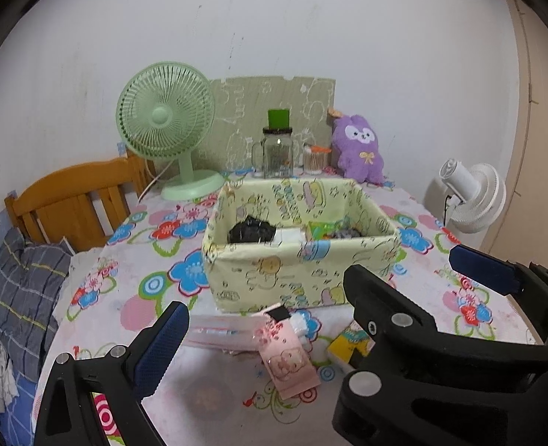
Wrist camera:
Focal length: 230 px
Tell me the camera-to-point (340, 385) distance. 0.166 meters
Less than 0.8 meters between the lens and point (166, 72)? Yes
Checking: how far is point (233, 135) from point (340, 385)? 0.640 meters
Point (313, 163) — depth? 0.610 meters
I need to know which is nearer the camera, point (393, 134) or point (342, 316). Point (342, 316)
